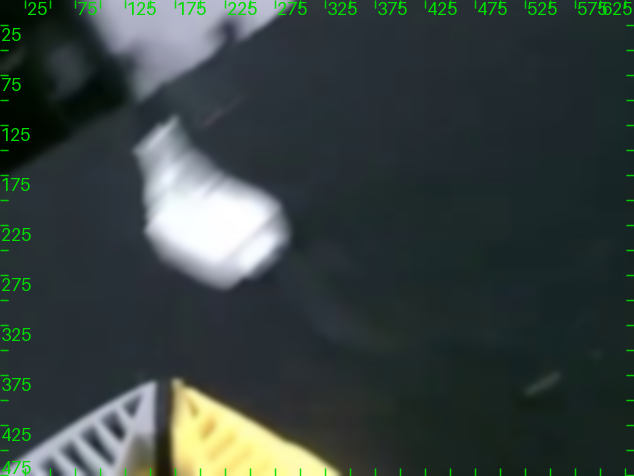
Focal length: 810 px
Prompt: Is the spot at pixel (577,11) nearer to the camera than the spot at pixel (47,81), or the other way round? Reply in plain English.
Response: From the camera's viewpoint, the closer of the spot at pixel (47,81) and the spot at pixel (577,11) is the spot at pixel (577,11).

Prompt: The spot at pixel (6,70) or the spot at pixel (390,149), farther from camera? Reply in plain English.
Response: Between the spot at pixel (6,70) and the spot at pixel (390,149), the object deeper in the scene is the spot at pixel (6,70).

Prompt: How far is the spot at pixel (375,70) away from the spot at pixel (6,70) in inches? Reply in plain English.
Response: The spot at pixel (375,70) and the spot at pixel (6,70) are 49.8 inches apart.

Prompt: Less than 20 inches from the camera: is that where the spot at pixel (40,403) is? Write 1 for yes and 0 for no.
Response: 1

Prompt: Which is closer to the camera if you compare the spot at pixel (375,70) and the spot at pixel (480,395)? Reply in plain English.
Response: The nearer to the camera, of the spot at pixel (375,70) and the spot at pixel (480,395), is the spot at pixel (480,395).

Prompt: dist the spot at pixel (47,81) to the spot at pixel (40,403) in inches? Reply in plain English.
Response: The distance from the spot at pixel (47,81) to the spot at pixel (40,403) is 54.2 inches.

